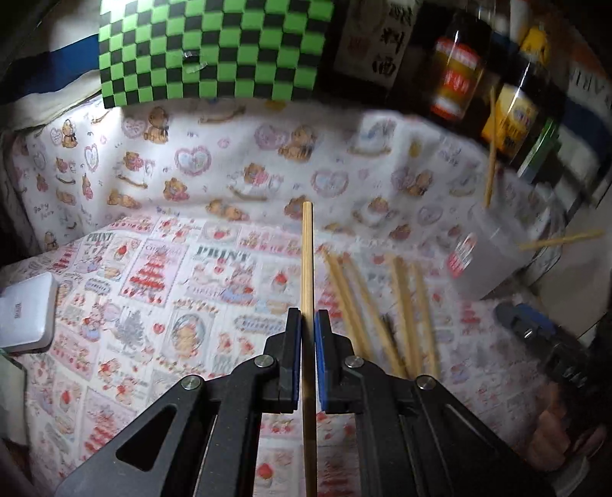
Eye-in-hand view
Taking depth into account, point column 454, row 110 and point column 255, row 92 are 19.6 cm apart.
Taking depth into account, point column 207, row 107 and point column 408, row 192 are 21.0 cm apart.
Taking depth into account, point column 415, row 427 and point column 240, row 159 are 21.8 cm apart.
The camera is separated from point column 454, row 110 by 17.1 cm.
Between point column 259, row 332 and point column 408, row 192, the one more in the foreground is point column 259, row 332.
